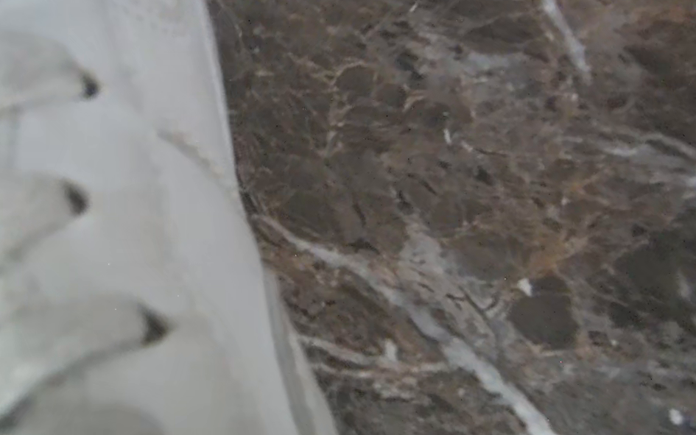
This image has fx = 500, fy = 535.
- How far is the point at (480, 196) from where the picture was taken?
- Approx. 5.5 inches.
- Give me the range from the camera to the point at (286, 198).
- Approx. 5.1 inches.
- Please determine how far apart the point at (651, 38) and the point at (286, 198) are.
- Approx. 3.9 inches.
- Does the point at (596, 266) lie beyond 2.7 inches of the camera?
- Yes.
